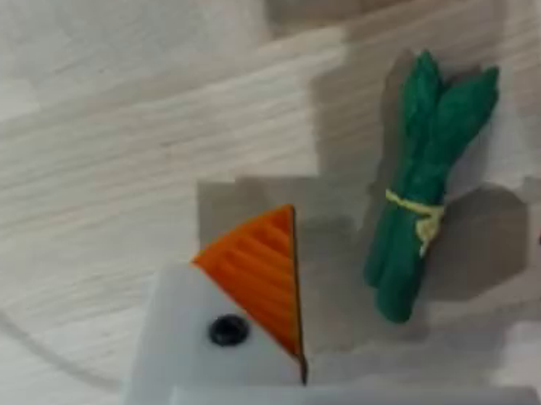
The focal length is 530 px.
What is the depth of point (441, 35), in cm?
20.0
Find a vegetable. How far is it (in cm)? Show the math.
Pixel: (428, 183)
Endpoints: (373, 286), (454, 82)
Size in the image = √((454 − 373)² + (286 − 82)²) = 219 px
True size ≈ 8.5 cm
Distance = focal length × true size / size in the image = 530 × 8.5 / 219 = 20.6 cm
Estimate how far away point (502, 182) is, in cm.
22.0
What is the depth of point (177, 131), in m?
0.211
